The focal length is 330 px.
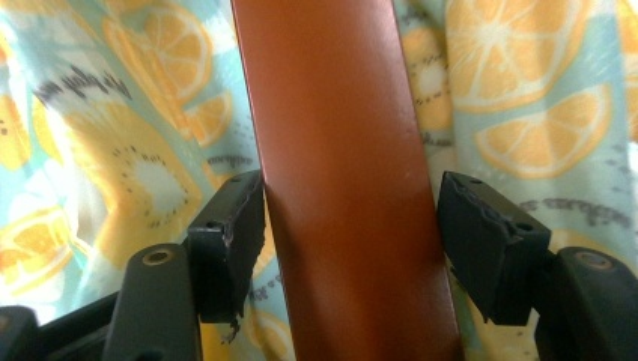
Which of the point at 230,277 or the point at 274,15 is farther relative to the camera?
the point at 274,15

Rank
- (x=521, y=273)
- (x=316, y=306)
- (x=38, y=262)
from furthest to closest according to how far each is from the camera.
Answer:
(x=38, y=262)
(x=316, y=306)
(x=521, y=273)

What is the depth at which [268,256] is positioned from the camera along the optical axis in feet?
0.472

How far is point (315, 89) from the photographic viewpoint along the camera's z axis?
0.091m

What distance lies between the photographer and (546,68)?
0.091m

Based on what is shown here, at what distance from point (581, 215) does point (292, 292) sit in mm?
78

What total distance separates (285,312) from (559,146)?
120 mm

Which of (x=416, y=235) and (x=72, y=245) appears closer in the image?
(x=416, y=235)

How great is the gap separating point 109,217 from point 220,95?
0.090m

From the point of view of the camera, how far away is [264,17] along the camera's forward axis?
91mm

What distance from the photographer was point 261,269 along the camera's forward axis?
5.70 inches

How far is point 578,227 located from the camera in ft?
0.272

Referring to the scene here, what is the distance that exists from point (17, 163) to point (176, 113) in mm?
67

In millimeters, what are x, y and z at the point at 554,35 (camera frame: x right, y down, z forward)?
(65, -40, 89)

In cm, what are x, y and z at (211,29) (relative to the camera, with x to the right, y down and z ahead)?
(-4.9, -6.9, 14.8)

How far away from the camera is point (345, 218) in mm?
90

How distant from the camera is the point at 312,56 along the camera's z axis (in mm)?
91
